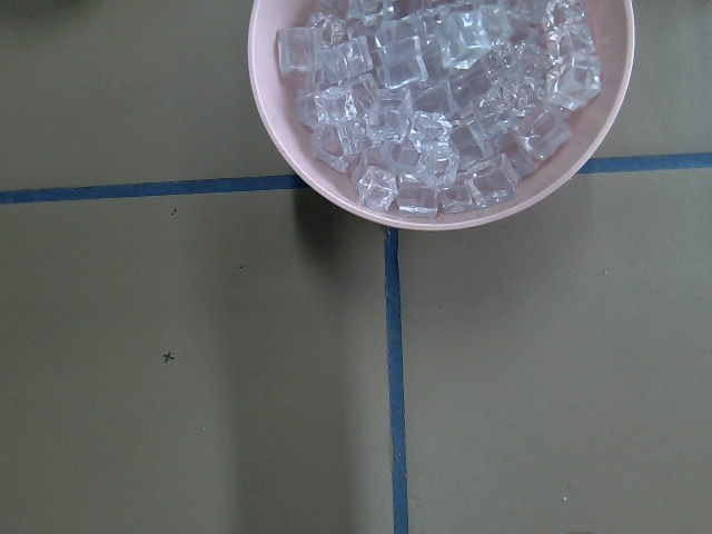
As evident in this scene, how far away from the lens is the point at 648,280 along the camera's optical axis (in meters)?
0.354

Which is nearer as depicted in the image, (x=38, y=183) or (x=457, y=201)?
(x=457, y=201)

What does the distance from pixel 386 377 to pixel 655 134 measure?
0.829 feet

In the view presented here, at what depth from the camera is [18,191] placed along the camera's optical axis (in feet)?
1.294

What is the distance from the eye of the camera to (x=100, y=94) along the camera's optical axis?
0.390 metres

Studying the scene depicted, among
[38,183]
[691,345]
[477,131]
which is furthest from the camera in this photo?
[38,183]

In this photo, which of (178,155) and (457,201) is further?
(178,155)

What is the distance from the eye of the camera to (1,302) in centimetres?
39.4

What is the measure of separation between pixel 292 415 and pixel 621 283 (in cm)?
25.0

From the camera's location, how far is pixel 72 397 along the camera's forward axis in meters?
0.387

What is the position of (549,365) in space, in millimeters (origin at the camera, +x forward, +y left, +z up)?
(358, -133, -70)

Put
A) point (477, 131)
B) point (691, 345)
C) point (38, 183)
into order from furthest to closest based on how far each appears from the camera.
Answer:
point (38, 183)
point (691, 345)
point (477, 131)

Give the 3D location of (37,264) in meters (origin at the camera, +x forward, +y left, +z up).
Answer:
(0.392, 0.244, 0.001)

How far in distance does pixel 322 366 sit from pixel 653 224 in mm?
252

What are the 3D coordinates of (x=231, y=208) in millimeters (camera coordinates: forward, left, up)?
(380, 92, 42)

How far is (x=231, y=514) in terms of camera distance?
37.5 cm

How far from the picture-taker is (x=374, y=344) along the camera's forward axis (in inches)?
14.50

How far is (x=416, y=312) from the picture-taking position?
36.6cm

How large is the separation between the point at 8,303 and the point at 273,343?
0.209m

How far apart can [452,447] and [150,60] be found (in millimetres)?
361

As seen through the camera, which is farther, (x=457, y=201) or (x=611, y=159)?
(x=611, y=159)

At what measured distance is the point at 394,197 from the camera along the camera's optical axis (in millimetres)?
312

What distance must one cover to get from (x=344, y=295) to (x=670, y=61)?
0.280 metres
